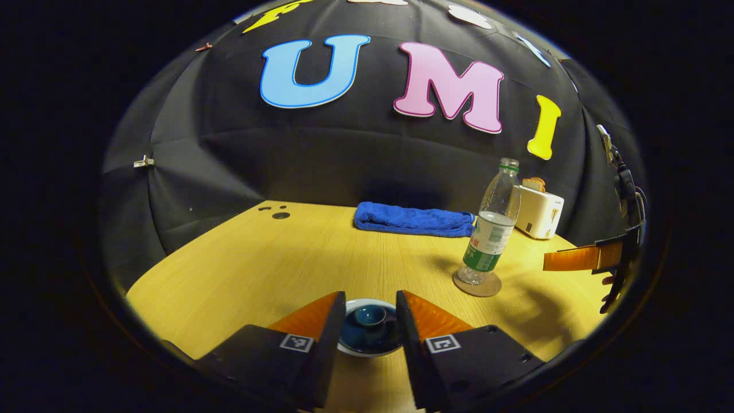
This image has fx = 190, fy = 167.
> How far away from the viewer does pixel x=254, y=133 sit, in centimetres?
44.7 cm
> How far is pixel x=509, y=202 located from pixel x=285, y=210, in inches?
22.4 in
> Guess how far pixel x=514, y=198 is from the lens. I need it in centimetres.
18.4 cm
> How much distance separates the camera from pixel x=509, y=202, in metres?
0.188 m
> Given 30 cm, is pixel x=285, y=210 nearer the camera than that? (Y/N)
N
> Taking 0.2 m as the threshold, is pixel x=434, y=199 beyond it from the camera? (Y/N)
Y
